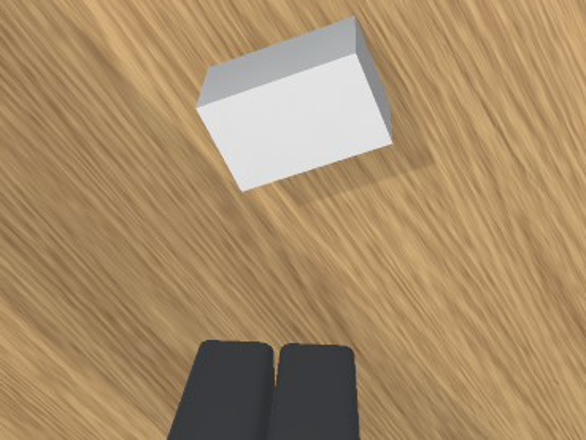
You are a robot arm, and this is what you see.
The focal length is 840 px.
Q: Could you check which is nearer to the camera, the block at [296, 105] or pixel [202, 234]? Reply in plain English.
A: The block at [296, 105], I think.
Q: Tell me how far it is between the block at [296, 105] and pixel [332, 307]. Reply in plain English.
A: I'd say 11.2 cm.
Q: I'd like to know the distance between pixel [494, 410] and pixel [502, 210]. Reply in plain English.
A: Best guess: 11.1 cm.
Q: Pixel [137, 104] and pixel [494, 410]: which of them is farther from the lens? Reply in plain English.
A: Pixel [494, 410] sits farther back.
